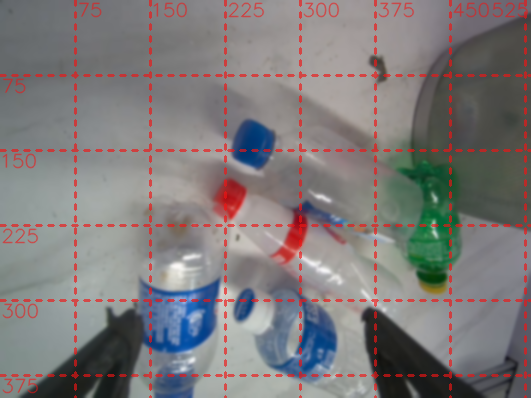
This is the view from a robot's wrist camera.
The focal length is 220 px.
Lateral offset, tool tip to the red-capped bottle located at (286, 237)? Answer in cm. Right 2.5cm.
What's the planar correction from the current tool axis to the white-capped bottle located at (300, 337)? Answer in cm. Right 3.8cm and down 9.5cm.
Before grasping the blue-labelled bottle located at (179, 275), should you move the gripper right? No.
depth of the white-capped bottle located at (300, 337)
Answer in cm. ~18.6cm.
